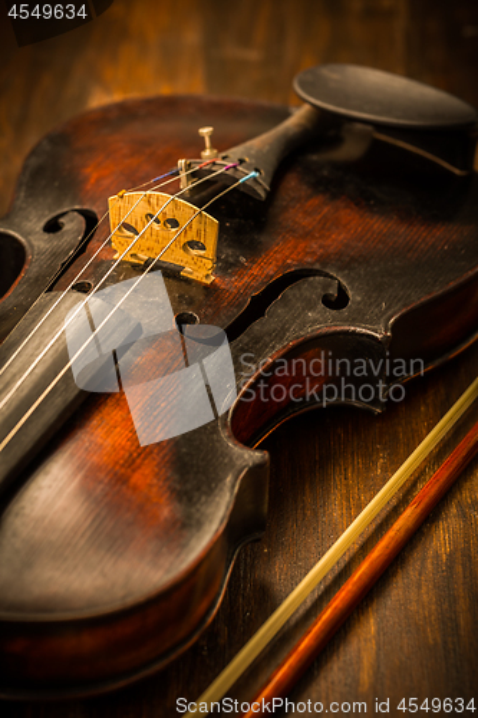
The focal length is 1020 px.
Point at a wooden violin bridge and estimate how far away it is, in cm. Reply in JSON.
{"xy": [164, 233], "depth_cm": 35.0}
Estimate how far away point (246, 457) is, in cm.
31.1
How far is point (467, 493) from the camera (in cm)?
37.1
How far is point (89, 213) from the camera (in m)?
0.396
